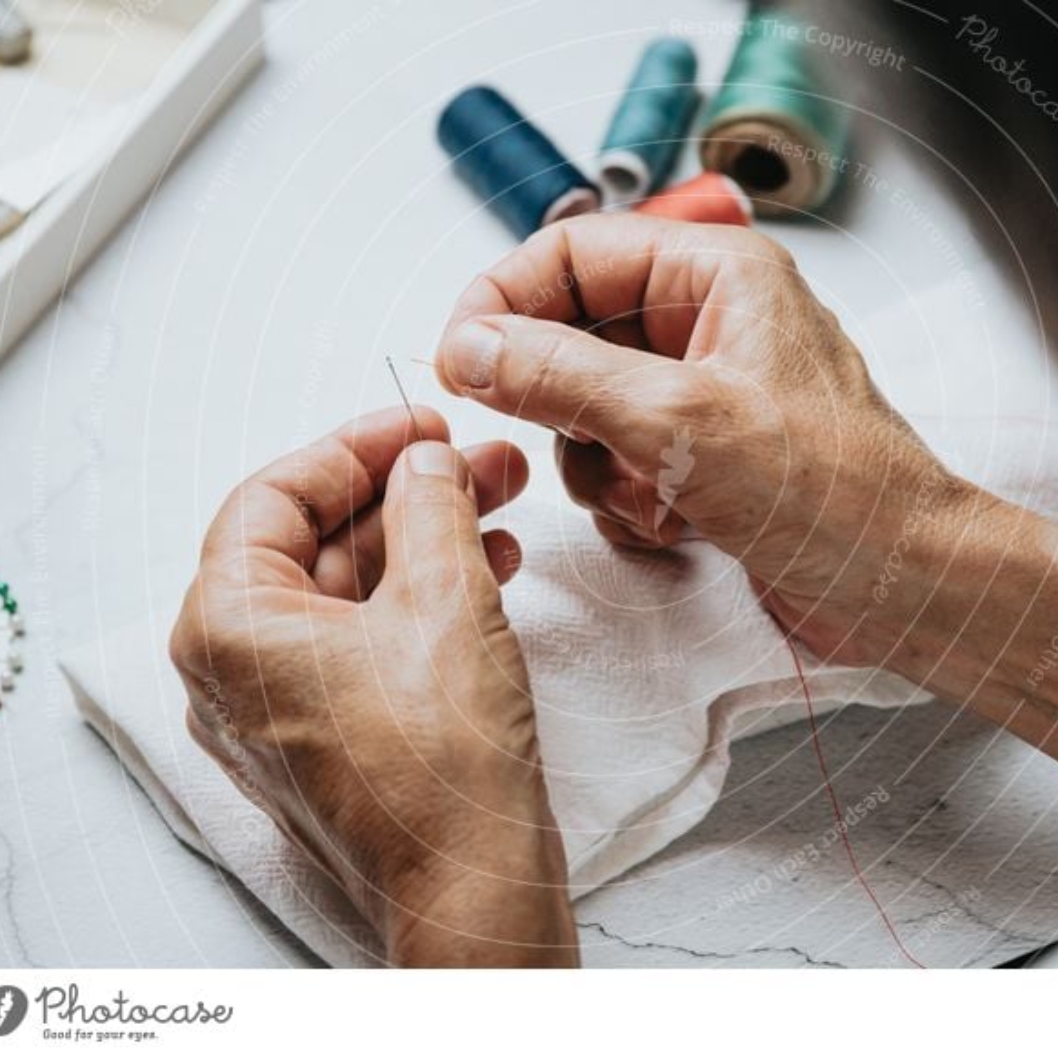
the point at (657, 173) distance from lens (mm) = 773
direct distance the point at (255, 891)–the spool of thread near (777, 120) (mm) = 317
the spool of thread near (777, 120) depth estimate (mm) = 753
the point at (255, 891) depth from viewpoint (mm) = 685
